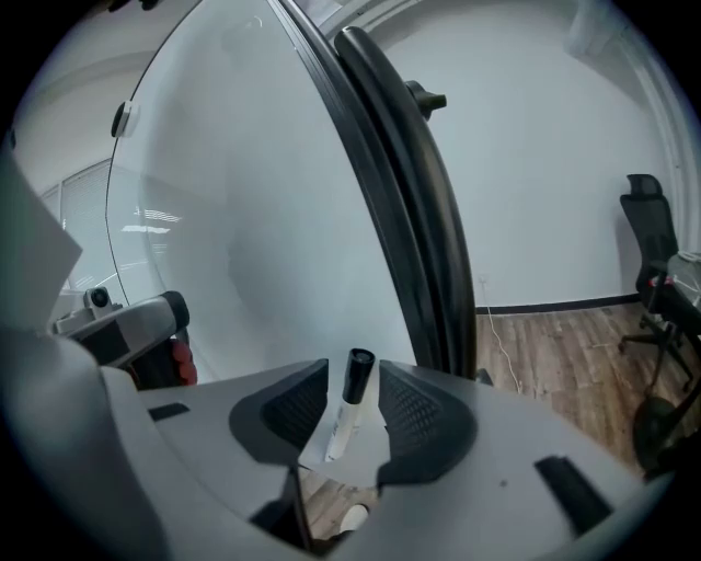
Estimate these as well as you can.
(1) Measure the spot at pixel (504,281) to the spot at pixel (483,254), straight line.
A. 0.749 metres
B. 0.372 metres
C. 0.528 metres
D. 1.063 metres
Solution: B
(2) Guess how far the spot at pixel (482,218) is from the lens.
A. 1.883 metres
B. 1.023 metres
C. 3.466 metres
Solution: B
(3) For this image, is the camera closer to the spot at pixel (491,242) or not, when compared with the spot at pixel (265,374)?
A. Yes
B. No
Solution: B
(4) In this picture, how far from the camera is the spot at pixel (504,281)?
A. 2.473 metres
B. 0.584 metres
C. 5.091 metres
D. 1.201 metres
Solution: D
